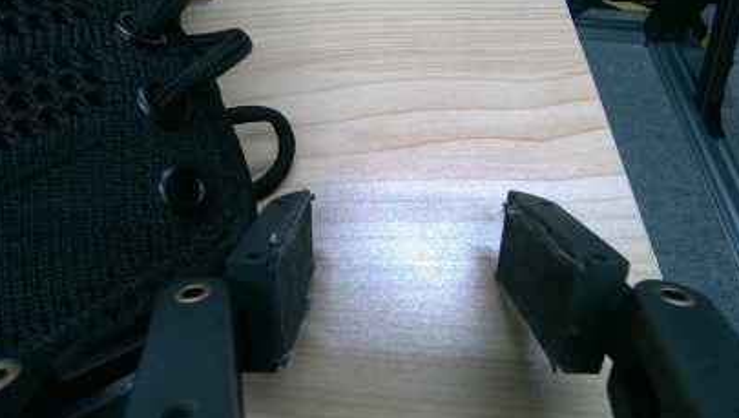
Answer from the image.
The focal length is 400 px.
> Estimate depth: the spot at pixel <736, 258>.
about 874 mm
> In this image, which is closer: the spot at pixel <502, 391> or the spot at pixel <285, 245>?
the spot at pixel <285, 245>
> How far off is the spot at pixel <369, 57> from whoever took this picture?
about 161 mm
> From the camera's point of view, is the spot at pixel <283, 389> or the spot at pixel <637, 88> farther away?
the spot at pixel <637, 88>
